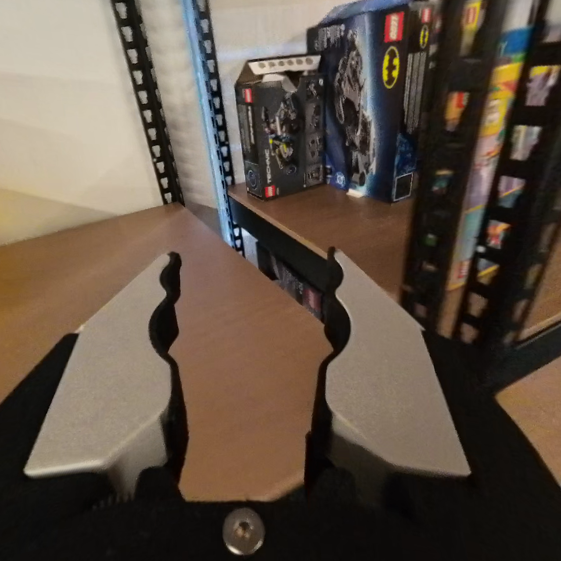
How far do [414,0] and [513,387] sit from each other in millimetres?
860

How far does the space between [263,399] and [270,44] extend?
2.277 ft

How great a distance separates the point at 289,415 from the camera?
25.9 cm

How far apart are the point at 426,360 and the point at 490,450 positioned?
2.2 centimetres

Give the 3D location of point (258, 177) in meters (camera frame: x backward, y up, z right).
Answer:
(-0.635, 0.185, -0.044)

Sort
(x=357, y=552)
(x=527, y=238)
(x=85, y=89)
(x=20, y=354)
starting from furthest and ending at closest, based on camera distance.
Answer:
(x=85, y=89), (x=20, y=354), (x=527, y=238), (x=357, y=552)

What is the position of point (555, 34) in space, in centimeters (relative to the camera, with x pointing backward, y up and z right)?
(-19.8, 12.8, 14.2)

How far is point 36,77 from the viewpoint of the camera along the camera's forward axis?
1.739ft

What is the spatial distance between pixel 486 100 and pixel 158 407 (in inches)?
6.50

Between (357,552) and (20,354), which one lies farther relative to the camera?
(20,354)

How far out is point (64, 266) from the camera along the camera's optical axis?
493 millimetres

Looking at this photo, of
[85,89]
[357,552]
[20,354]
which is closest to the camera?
[357,552]

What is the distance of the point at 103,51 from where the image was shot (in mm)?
560

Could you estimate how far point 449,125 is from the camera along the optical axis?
15.3 cm

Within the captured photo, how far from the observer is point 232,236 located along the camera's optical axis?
0.809 metres

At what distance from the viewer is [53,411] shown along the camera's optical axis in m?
0.068

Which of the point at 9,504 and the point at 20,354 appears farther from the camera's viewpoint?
the point at 20,354

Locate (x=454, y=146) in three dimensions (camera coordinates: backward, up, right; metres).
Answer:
(-0.158, 0.057, 0.073)

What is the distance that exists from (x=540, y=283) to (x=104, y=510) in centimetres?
31.4

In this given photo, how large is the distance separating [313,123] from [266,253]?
28.4cm

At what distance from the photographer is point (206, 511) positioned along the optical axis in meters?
0.051

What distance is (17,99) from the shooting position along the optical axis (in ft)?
1.739

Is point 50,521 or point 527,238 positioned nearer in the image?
point 50,521
